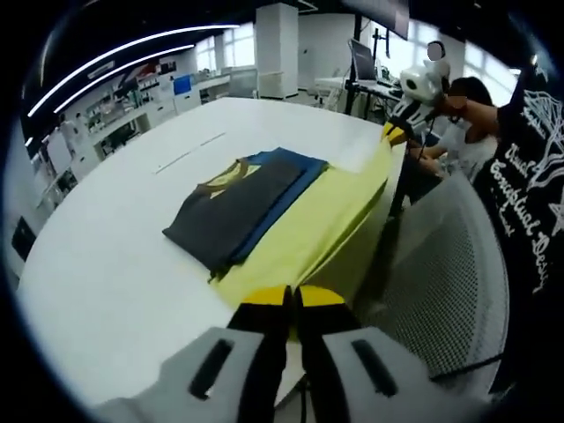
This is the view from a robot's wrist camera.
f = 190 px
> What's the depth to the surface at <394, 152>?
Around 50.8 centimeters.
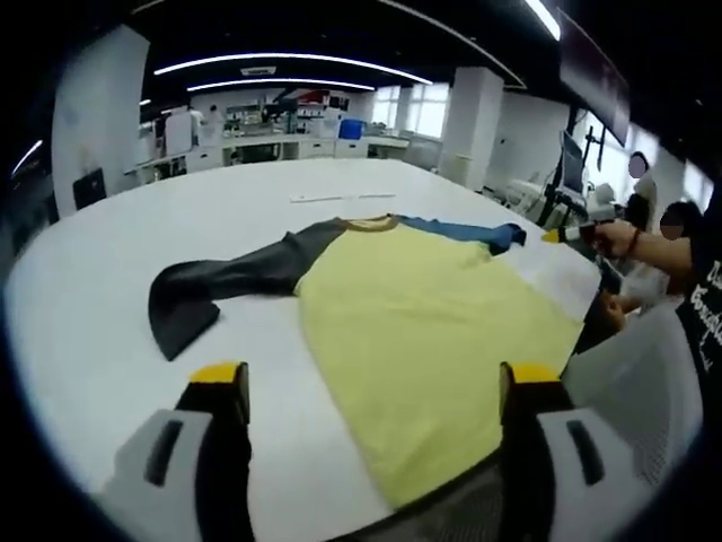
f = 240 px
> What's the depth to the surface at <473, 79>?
Around 315.5 centimeters.
